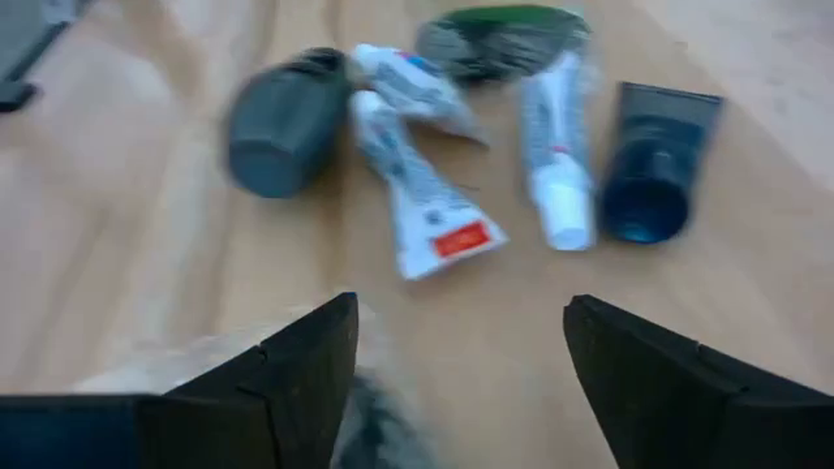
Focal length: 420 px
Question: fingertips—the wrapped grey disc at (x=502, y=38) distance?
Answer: 7.4 inches

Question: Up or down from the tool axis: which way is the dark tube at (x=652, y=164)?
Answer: up

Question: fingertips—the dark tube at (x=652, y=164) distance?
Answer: 3.4 inches

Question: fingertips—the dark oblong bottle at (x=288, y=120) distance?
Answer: 4.1 inches

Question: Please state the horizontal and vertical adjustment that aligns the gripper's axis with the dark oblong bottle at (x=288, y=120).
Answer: left 2.4 inches, then up 1.6 inches

